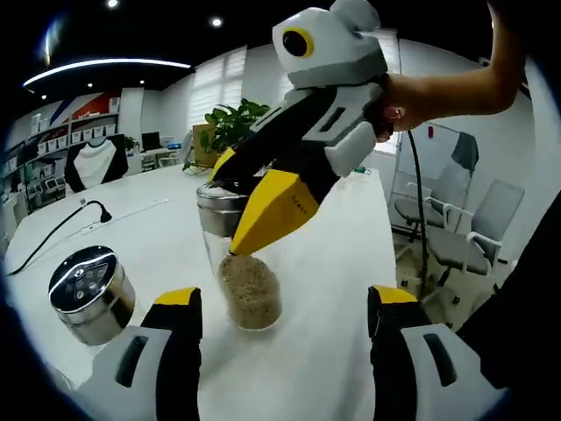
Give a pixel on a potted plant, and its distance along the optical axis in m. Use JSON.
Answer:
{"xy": [230, 124], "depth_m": 0.715}

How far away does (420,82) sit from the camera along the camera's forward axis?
0.351ft

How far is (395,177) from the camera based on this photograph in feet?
5.508

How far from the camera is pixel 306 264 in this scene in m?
0.266

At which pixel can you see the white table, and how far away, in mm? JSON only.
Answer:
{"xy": [324, 351], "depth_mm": 134}

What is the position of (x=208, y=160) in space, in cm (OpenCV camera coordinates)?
(-43.3, -26.7, 92.5)

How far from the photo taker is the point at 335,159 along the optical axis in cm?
8.3

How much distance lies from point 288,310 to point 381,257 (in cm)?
19.7

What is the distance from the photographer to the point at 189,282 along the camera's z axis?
0.200m

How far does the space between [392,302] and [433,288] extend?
5.300 feet

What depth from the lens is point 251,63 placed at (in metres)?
2.350

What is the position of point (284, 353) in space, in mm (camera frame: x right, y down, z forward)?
(-2, 133, 131)

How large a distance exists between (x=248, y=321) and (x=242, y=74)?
345.3 cm

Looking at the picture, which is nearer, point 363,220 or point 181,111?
point 363,220

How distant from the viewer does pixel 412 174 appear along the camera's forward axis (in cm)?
156.6

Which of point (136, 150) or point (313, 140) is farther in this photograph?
point (136, 150)

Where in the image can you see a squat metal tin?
(90,294)

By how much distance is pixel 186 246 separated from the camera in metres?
0.271

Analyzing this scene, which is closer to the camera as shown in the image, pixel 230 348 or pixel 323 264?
pixel 230 348

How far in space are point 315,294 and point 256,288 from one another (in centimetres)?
11.5
